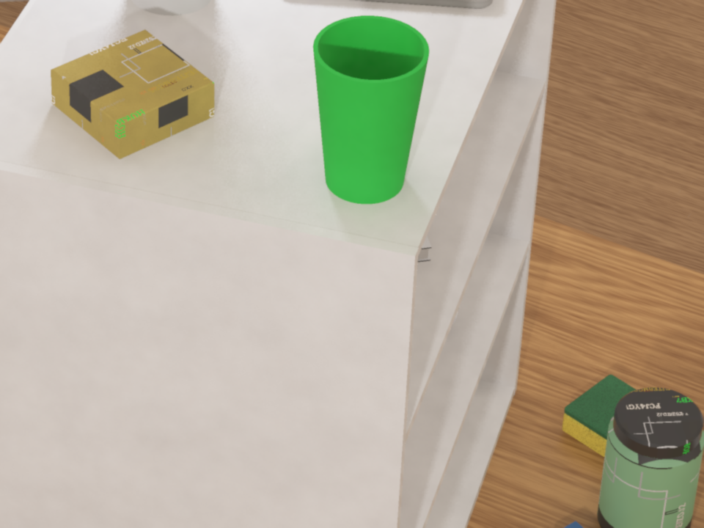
Work out how far the box at column 132, row 93 is from the camera's viewpoint. [meters]
1.75
What's the difference between how far the point at column 662, row 457 is and how far the cup at column 368, row 103 is from the camera (meters)?
0.45
Find the depth of the point at column 7, row 300. [meters]
1.80
does the jar at column 651, row 461 sit closer to the lens than the point at column 407, row 233 does
Return a boolean.
False
